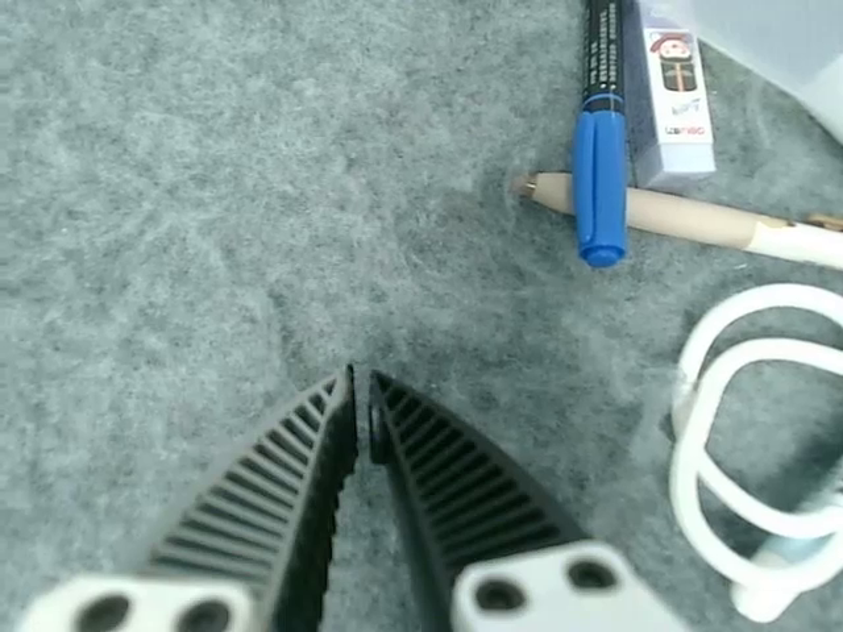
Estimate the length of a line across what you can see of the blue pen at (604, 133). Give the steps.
True size ≈ 1.3 cm
Opposite edges: (576, 133), (625, 133)
Apparent size = 625 − 576 = 49 px
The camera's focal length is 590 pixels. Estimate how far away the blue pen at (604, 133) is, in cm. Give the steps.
Distance from the camera = focal length × true size / apparent size = 590 × 1.3 / 49 = 15.7 cm
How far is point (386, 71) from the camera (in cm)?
18.7
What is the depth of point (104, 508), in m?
0.156
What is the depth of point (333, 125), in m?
0.184
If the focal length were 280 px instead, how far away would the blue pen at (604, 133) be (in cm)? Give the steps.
Distance from the camera = focal length × true size / apparent size = 280 × 1.3 / 49 = 7.4 cm
